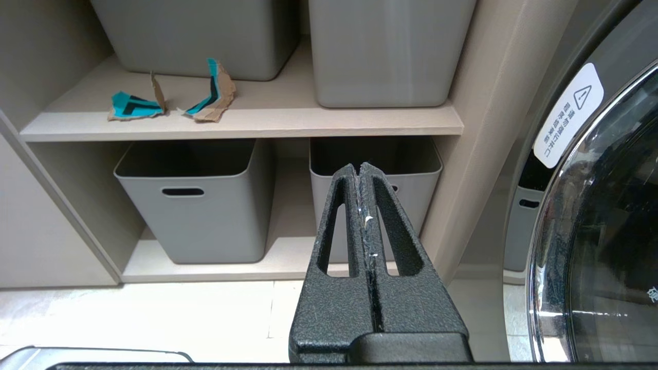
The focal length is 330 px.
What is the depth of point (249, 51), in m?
0.61
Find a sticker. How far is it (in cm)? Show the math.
Position in the image: (579, 102)
Edge pixels: (537, 158), (597, 76)
Size in pixels = sqrt((597 - 537)**2 + (158 - 76)**2) = 102 px
True size ~ 9.8 cm
Depth = focal length * true size / size in pixels = 330 * 9.8 / 102 = 31.7 cm
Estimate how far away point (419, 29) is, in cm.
48.3
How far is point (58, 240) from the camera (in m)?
0.67
